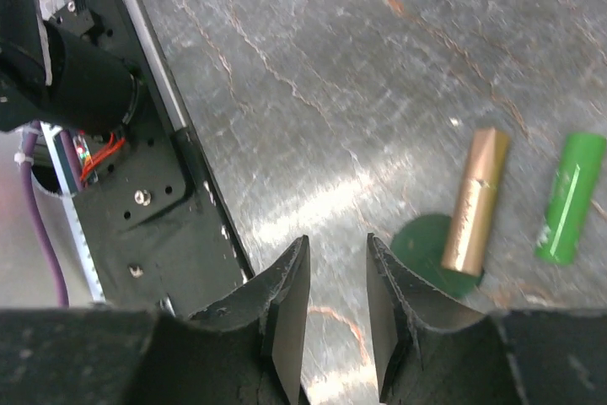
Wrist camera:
Direction in the image for moving the gold tube at pixel x=463, y=256 to the green tube at pixel x=585, y=148? Answer up or down. Up.
To line up with the green tube at pixel x=585, y=148, should the gripper sidestep left or right? Right.
Which horizontal way, in image terms, does the gold tube at pixel x=463, y=256 need to be moved to align with the gripper? Left.
